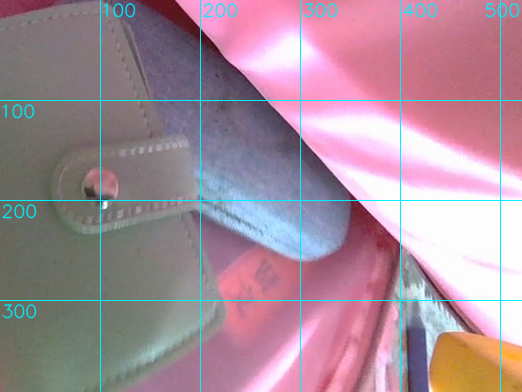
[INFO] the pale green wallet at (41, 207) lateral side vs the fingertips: left
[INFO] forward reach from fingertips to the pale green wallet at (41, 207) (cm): 3
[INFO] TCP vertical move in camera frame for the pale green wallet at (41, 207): up
